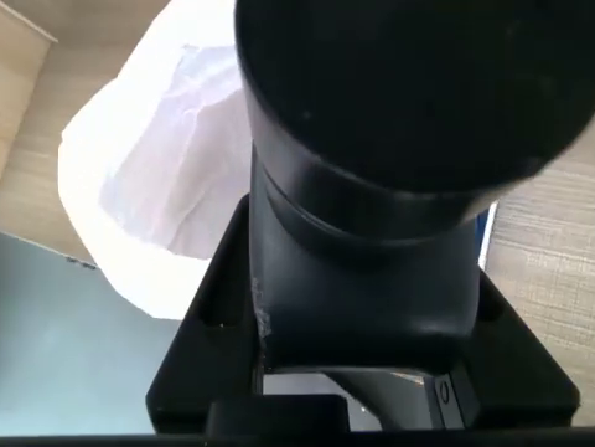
Please compare pixel (212, 360) and pixel (73, 183) and say which is nearer to the camera.
pixel (212, 360)

